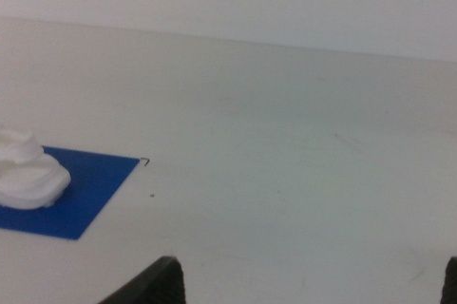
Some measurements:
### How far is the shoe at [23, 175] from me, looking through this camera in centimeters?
32.1

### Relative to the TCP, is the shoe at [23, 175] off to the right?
no

